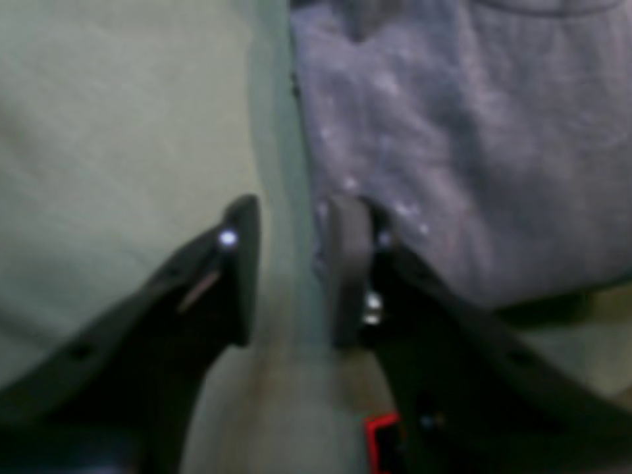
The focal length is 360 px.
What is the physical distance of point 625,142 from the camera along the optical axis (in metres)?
0.16

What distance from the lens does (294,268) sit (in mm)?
151

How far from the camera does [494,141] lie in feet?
0.47

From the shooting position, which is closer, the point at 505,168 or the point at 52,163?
the point at 52,163

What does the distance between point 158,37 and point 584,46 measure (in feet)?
0.57

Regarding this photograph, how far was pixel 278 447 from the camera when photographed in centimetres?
14.3

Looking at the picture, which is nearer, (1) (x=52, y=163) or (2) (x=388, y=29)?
(1) (x=52, y=163)

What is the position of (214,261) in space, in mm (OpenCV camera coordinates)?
(-25, 6, 87)

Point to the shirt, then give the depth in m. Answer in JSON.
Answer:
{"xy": [494, 152], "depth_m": 0.145}

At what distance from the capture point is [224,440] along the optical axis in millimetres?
137

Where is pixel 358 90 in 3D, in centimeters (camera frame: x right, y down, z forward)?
(1.7, -5.9, 14.6)

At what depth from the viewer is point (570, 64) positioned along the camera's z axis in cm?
15.5

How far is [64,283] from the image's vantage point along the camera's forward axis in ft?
0.39

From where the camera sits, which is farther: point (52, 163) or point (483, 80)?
point (483, 80)

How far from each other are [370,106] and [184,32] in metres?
0.08

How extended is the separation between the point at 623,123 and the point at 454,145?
0.251 feet

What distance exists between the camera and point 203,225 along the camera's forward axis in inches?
5.44

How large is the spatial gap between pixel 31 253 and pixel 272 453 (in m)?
0.12
